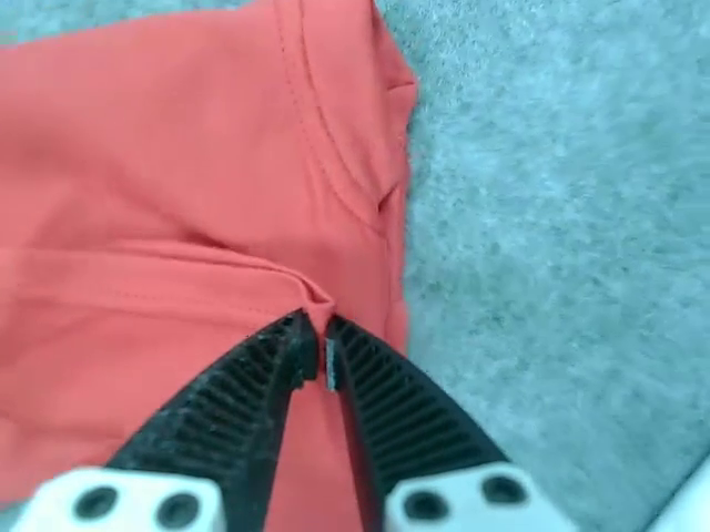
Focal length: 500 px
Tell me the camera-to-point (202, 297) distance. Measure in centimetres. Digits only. 15.3
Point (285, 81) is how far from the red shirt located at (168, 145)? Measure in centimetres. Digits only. 3.9
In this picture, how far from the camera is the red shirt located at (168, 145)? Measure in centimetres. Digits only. 14.8
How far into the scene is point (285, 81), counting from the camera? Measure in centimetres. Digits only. 15.0
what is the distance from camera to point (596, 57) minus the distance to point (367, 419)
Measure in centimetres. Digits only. 7.7
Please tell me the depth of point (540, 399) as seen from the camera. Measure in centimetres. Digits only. 19.0
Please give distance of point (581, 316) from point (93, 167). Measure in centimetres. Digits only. 17.1
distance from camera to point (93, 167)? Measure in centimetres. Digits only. 14.8
